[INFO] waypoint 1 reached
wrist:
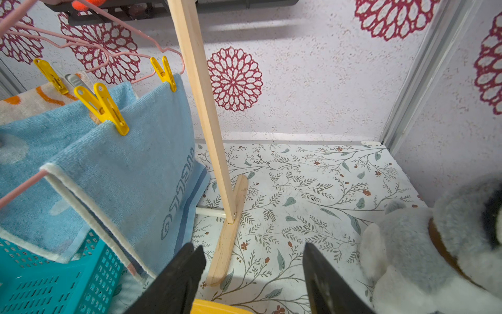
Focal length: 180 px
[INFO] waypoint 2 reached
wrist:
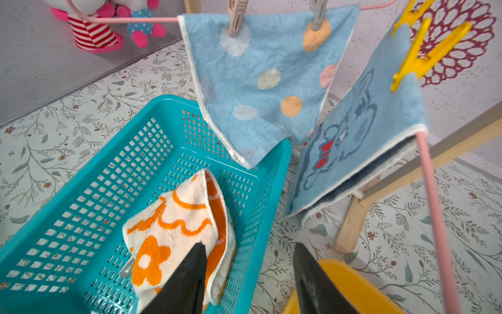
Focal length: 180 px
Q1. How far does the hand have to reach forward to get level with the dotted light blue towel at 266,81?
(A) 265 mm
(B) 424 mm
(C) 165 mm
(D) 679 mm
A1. (A) 265 mm

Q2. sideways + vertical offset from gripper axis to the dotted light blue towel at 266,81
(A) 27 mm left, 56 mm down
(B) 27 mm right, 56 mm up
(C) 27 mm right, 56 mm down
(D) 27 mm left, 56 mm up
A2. (B) 27 mm right, 56 mm up

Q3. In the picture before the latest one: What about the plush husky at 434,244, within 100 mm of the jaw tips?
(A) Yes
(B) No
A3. (B) No

